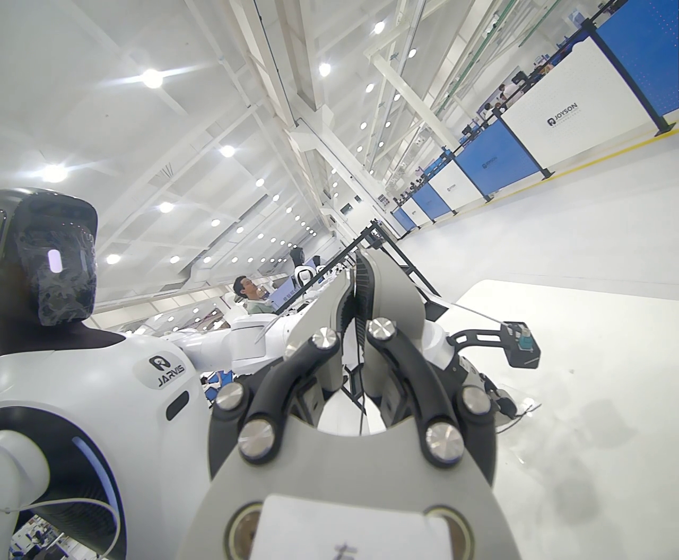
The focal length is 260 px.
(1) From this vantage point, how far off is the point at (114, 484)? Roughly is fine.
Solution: 1ft or so.
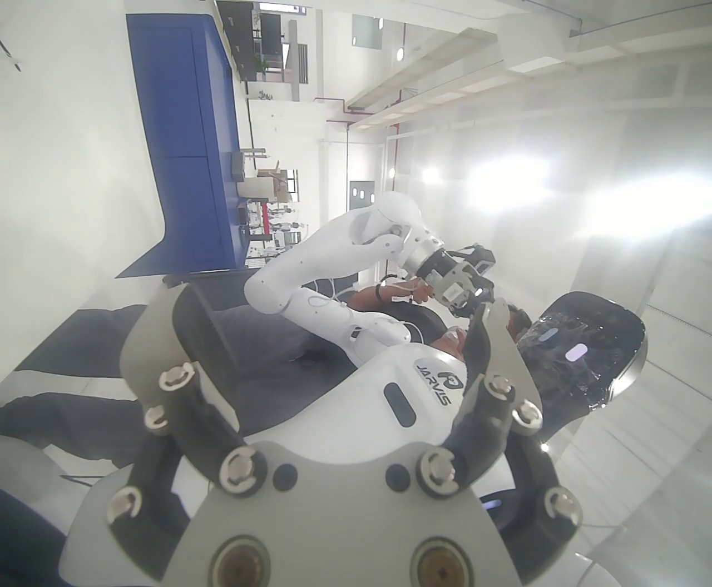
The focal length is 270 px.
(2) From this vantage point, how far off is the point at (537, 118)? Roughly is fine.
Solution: 14ft or so.
